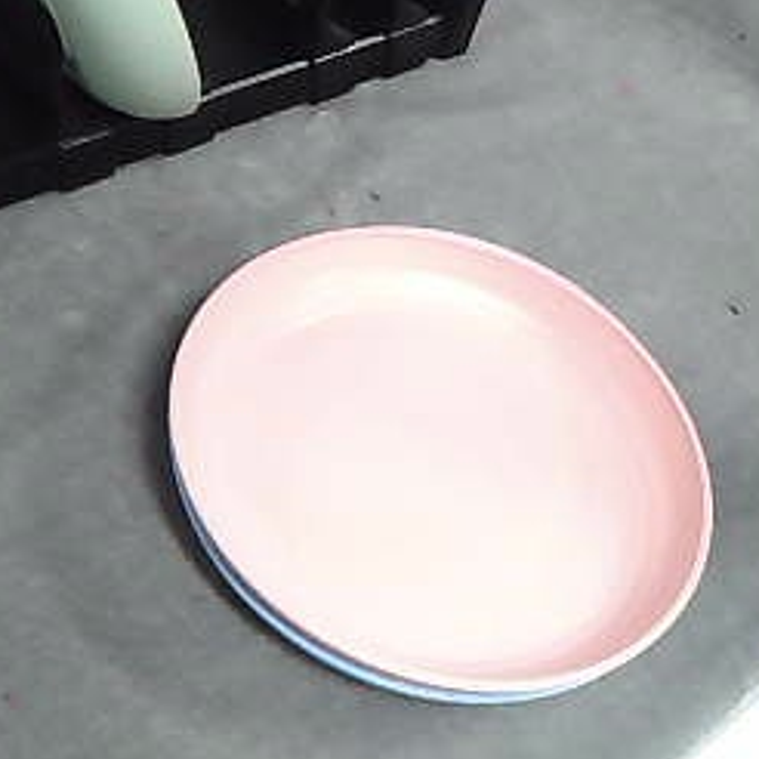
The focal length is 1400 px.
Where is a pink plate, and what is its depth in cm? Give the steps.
Pixel: (436, 452)
Edges: (186, 334), (691, 586)
Span in the image = sqrt((691 - 186)^2 + (586 - 334)^2) = 564 px
Actual span ≈ 20.2 cm
Distance from the camera = focal length * actual span / span in the image = 1400 * 20.2 / 564 = 50.1 cm
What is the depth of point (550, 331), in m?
0.566
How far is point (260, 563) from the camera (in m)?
0.474
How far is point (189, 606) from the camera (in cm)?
47.3
